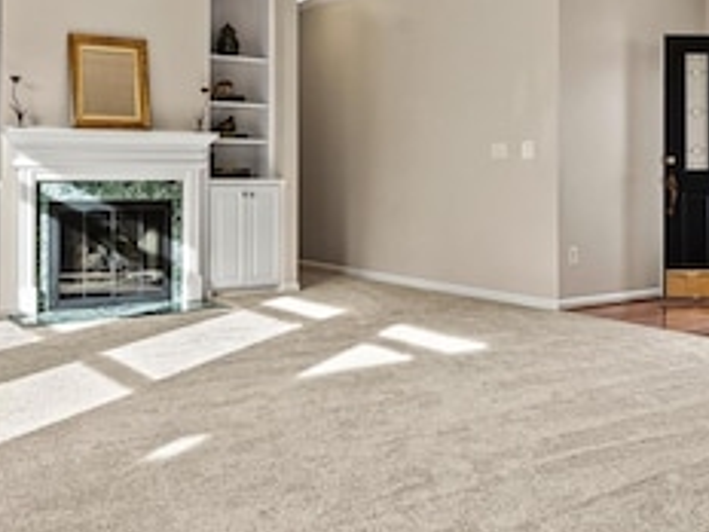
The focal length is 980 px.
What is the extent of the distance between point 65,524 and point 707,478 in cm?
191

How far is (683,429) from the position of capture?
3.65 meters

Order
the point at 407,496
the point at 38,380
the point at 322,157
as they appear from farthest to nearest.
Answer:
the point at 322,157 > the point at 38,380 > the point at 407,496

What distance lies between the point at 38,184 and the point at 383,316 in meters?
2.40

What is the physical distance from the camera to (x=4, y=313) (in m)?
6.44

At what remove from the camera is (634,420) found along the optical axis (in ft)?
12.4

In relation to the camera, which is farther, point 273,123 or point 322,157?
point 322,157

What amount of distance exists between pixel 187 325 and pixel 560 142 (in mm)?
2809

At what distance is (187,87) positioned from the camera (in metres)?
7.02

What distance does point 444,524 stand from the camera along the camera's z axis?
271cm

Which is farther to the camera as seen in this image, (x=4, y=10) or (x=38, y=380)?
(x=4, y=10)

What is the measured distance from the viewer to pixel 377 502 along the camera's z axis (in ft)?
9.48

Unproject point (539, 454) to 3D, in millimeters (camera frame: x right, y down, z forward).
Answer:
(628, 627, 3359)

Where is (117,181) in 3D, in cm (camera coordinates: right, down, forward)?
(-160, -58, 662)

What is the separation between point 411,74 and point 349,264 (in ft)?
6.20

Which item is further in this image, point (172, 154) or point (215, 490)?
point (172, 154)

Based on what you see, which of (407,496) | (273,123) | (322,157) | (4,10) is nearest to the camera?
(407,496)

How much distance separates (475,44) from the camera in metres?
7.28

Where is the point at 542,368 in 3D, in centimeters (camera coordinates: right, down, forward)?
(91, 48, 476)

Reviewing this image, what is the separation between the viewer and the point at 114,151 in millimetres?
6526

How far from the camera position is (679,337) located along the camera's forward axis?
562cm

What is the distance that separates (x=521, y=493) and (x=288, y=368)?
2.00m

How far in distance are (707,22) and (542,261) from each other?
8.29 ft
